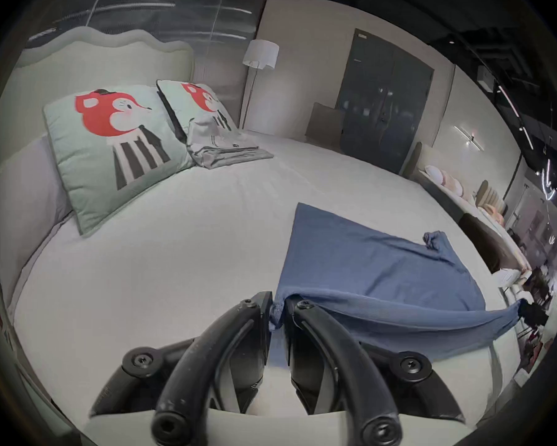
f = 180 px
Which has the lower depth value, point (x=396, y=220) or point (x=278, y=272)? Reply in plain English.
In the comparison between point (x=396, y=220) and point (x=278, y=272), the closer to the camera is point (x=278, y=272).

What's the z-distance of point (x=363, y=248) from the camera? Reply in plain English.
The z-distance from the camera to point (x=363, y=248) is 36.6cm.

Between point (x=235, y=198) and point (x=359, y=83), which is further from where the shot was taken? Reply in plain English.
Of point (x=359, y=83) and point (x=235, y=198), the one with the larger depth is point (x=359, y=83).

